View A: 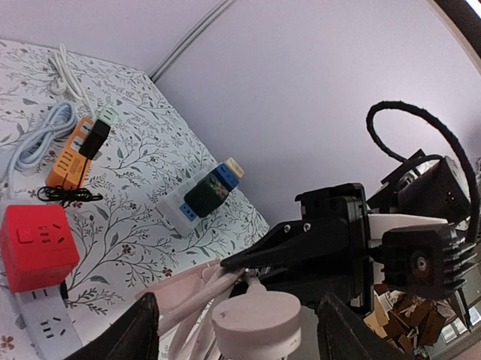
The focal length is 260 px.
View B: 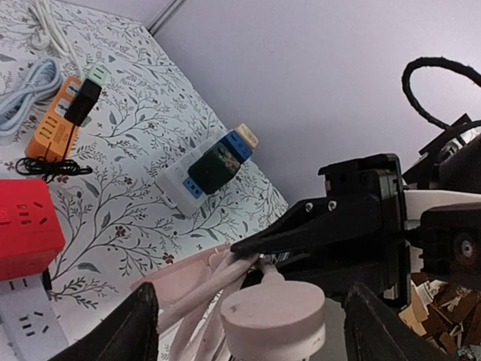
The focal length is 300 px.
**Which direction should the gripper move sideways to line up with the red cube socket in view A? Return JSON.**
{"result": "left"}

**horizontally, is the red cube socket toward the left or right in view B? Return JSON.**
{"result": "left"}

